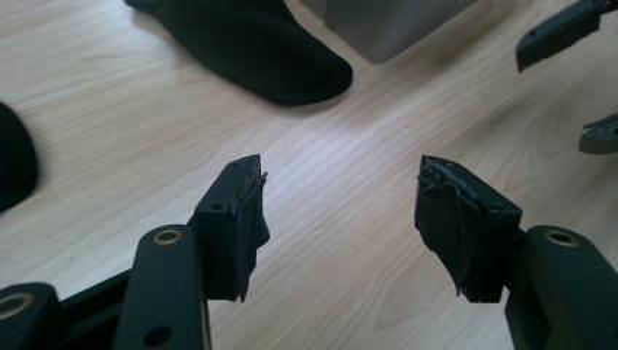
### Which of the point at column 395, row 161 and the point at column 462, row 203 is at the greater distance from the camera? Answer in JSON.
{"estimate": "point at column 395, row 161"}

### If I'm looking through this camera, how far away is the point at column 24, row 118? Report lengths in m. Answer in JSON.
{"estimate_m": 0.170}

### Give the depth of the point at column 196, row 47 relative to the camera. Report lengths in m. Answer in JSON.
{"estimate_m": 0.199}

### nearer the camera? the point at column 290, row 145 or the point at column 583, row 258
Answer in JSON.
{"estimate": "point at column 583, row 258"}

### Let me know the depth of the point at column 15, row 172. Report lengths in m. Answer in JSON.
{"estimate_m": 0.156}

